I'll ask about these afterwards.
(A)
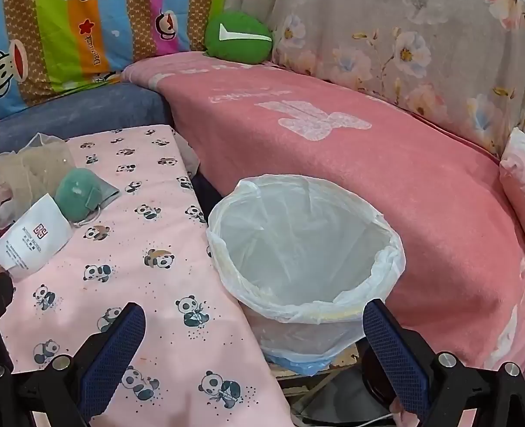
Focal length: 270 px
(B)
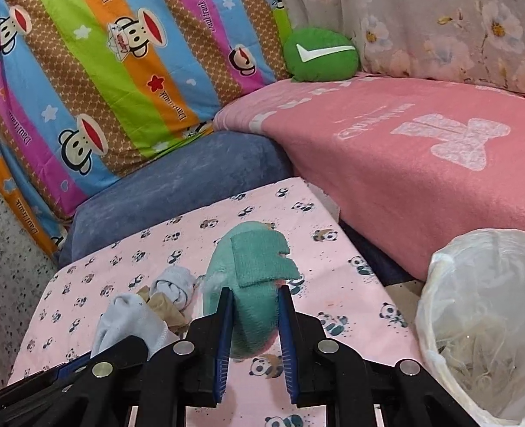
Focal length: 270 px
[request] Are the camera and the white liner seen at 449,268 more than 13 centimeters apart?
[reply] yes
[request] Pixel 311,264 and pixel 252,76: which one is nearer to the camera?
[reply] pixel 311,264
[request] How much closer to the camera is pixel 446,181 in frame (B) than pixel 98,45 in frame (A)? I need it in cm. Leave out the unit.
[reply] 46.2
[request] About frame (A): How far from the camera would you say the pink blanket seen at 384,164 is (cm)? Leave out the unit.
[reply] 48.0
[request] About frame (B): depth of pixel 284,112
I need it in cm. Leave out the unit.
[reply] 79.6
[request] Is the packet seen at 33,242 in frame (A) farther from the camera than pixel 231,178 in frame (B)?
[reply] no
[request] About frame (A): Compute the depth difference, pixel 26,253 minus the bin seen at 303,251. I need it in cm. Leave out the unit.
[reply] -26.8
